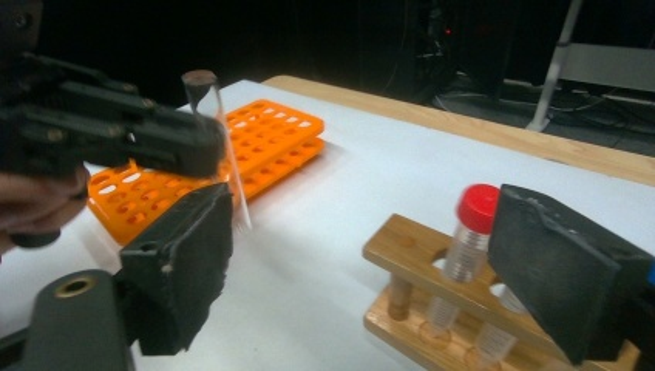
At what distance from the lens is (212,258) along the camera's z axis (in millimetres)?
81

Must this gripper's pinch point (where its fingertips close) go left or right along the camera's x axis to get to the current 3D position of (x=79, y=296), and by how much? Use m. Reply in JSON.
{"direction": "left", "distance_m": 0.052}

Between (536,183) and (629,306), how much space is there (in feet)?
1.073

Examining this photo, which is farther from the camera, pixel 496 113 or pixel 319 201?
pixel 496 113

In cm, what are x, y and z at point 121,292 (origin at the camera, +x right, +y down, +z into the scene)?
(-3.9, 2.1, 6.4)

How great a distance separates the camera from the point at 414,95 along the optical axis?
5.653 feet

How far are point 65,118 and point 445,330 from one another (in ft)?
0.756

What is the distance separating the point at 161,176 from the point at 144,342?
0.960 feet

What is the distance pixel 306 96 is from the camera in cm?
57.0

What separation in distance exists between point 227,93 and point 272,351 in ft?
1.635

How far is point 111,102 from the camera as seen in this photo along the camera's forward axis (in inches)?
6.92

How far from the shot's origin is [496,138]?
45.1 cm

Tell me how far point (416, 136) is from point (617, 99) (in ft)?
6.095

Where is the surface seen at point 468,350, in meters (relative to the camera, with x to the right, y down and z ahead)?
(0.087, 0.100, 0.203)

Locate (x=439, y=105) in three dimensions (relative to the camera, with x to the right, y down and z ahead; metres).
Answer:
(0.624, -0.441, 1.842)

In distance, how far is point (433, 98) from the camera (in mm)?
1905

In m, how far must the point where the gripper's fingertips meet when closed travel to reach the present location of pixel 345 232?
0.204

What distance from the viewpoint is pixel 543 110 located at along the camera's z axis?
1491 mm

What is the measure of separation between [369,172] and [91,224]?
0.305m

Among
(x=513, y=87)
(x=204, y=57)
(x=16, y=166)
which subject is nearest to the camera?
(x=16, y=166)

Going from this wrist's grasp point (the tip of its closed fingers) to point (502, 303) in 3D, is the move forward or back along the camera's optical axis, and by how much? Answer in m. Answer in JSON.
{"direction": "forward", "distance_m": 0.039}

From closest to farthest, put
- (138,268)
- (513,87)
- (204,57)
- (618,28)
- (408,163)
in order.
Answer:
(138,268) < (408,163) < (204,57) < (618,28) < (513,87)

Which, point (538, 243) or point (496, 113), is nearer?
point (538, 243)

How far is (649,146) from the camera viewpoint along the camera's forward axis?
54.06 inches

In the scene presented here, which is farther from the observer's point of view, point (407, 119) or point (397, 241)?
point (407, 119)

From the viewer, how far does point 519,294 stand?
0.270 ft

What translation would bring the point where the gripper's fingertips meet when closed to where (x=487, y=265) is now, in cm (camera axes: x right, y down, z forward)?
(7.2, 3.1, 5.5)
